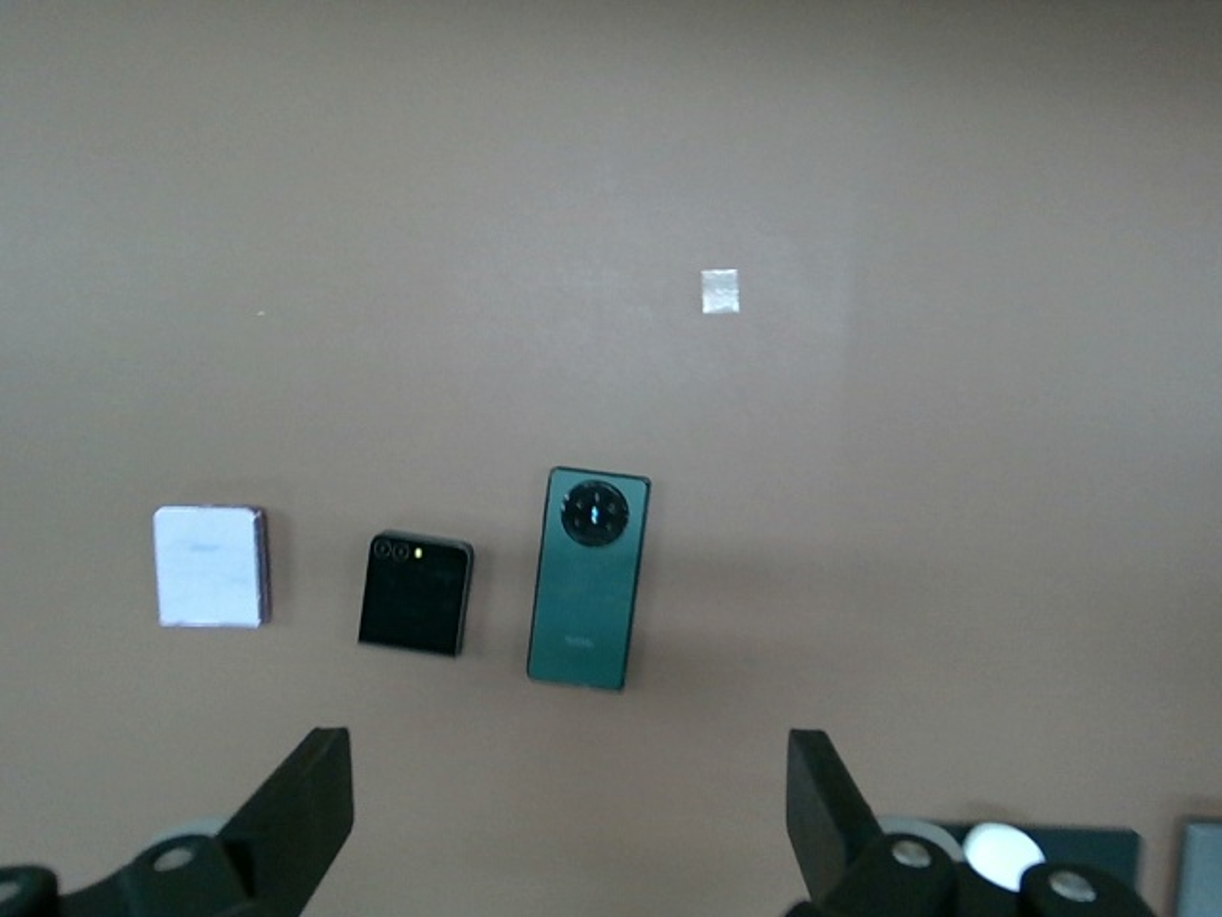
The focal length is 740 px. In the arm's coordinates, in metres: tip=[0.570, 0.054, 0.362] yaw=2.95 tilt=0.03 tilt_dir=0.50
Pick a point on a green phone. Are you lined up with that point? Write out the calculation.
Green phone: pixel (596, 511)
Spot straight below the gripper: (615, 500)
Error right in the image ≈ -0.013 m
Error up in the image ≈ -0.007 m
Image right, in the arm's axes = (cos(yaw), sin(yaw)) = (cos(2.95), sin(2.95)) = (-0.982, 0.190)
Image up, in the arm's axes = (-sin(yaw), cos(yaw)) = (-0.190, -0.982)
Move = error right × image right + error up × image up = -0.013 × (-0.982, 0.190) + (-0.007) × (-0.190, -0.982) = (0.014, 0.004) m
New position = tip + move = (0.570, 0.054) + (0.014, 0.004) = (0.584, 0.058) m
Distance to move = √(0.014² + 0.004²) = 0.015 m
Lined up (within 0.02 m)? 0.015 < 0.02, so yes
